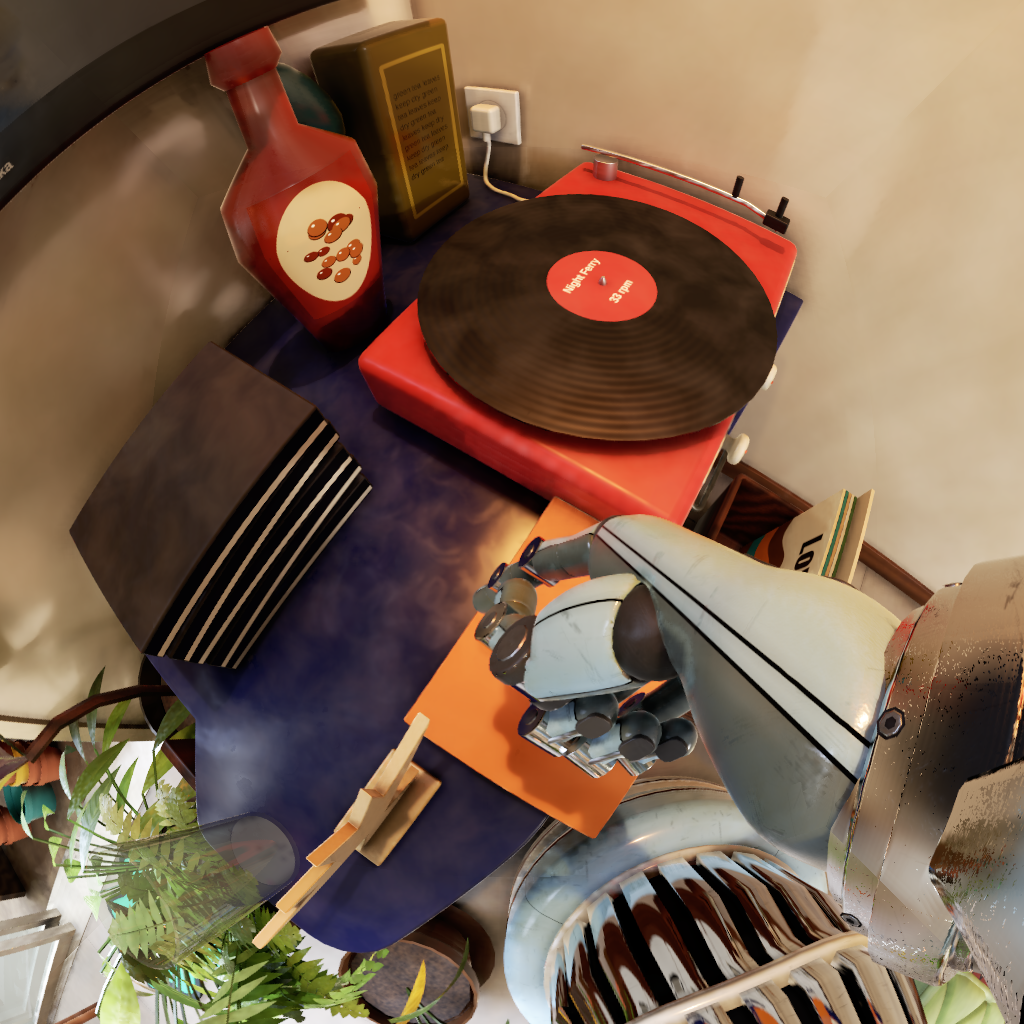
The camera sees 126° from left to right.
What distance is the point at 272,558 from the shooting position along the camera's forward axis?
0.31m

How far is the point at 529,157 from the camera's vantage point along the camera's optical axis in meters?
0.51

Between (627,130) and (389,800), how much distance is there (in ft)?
2.24

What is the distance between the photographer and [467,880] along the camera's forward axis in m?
0.27

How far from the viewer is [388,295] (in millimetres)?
470

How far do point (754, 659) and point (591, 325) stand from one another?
1.008 feet

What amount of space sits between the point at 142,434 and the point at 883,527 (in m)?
1.05

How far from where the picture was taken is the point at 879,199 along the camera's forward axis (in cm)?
29.2

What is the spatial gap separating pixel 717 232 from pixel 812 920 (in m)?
0.67

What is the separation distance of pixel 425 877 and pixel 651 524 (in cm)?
31.8

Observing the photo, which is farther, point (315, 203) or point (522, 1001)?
point (522, 1001)

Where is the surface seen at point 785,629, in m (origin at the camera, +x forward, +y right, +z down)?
(0.061, 0.042, 0.018)

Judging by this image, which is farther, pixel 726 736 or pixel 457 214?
pixel 457 214

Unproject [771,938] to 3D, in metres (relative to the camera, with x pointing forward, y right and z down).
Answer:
(0.229, 0.219, 0.360)

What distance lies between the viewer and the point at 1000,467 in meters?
0.40

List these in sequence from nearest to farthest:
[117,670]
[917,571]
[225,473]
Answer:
[225,473]
[117,670]
[917,571]

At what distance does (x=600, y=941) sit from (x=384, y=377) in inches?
22.08

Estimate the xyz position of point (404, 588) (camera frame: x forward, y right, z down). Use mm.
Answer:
(350, -83, 59)

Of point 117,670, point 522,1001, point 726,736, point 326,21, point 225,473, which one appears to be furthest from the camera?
point 117,670

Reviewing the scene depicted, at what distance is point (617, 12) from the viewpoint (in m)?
0.27

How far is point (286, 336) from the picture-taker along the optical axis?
460 millimetres

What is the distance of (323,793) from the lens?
0.29 metres

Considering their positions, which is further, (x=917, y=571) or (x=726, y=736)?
(x=917, y=571)
